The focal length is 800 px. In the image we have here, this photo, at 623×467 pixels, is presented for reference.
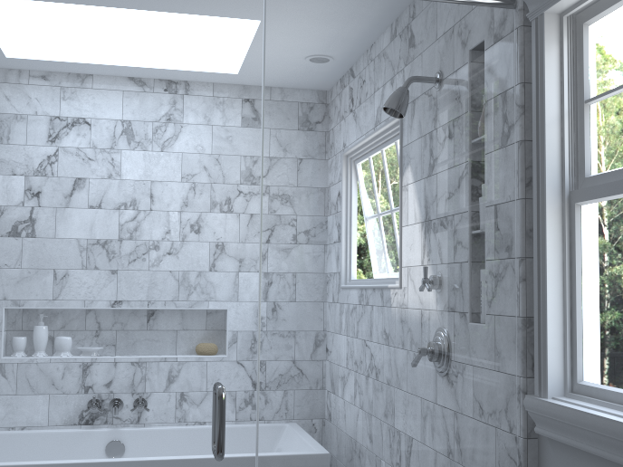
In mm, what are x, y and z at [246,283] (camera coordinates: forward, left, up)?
(6455, 518, -402)

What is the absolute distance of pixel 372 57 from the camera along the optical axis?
6997 mm

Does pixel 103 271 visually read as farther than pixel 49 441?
Yes

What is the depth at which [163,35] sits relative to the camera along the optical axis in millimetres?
7138

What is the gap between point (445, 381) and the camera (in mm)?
5067

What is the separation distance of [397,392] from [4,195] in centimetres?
342

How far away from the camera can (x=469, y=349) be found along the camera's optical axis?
508cm

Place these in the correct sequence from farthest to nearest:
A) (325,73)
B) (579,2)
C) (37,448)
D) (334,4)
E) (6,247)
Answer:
1. (325,73)
2. (334,4)
3. (6,247)
4. (37,448)
5. (579,2)

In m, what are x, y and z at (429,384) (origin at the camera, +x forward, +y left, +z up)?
(5.14, -0.76, -0.97)

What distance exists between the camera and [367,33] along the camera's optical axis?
22.8ft

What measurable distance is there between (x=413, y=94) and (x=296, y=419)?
2.71 metres

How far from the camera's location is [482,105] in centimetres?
609

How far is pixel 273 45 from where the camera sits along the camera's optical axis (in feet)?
22.6

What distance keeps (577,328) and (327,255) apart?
480 centimetres

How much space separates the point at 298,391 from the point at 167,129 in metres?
2.50

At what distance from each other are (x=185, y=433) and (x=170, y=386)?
1.19ft

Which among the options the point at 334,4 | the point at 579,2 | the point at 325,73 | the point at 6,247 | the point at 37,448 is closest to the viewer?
the point at 579,2

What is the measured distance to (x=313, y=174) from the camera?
7.13 m

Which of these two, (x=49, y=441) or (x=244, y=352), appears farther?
(x=244, y=352)

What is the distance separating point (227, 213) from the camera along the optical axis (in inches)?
264

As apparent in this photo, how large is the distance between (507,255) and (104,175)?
3312 mm

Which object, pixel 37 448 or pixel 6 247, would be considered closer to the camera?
pixel 37 448

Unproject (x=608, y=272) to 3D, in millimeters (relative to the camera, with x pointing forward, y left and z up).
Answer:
(13007, -4853, -645)
